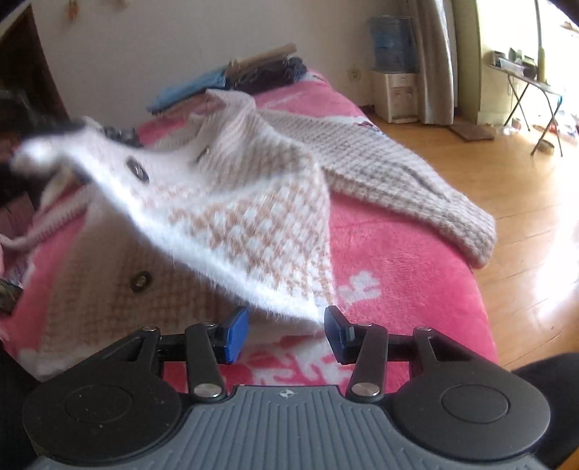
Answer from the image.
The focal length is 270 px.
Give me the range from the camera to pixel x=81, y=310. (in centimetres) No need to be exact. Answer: Approx. 26 cm.
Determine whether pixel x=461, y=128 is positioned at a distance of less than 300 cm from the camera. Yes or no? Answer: Yes.
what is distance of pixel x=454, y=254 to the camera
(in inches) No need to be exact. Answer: Approx. 8 in.
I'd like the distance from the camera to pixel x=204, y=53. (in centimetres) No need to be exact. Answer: Approx. 135 cm.
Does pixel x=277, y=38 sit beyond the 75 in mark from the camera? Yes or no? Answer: No.
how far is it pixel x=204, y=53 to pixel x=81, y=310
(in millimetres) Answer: Approx. 1725 mm.
